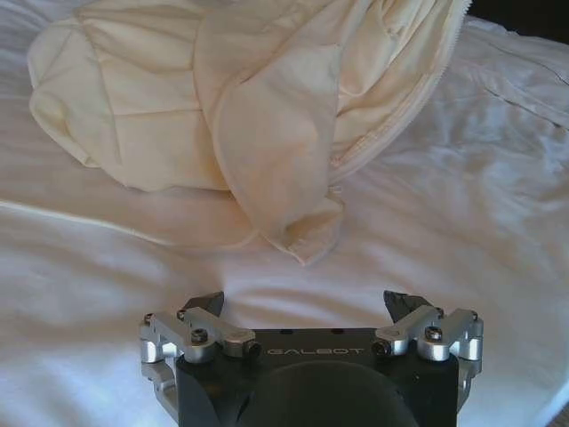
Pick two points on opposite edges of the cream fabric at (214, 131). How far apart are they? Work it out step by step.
Real span ~ 34.0 cm
Endpoints: (46, 131), (399, 131)
Span in the image = 399 - 46 = 353 px
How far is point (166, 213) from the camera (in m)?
0.25
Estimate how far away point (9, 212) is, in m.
0.22
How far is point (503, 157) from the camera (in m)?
0.48
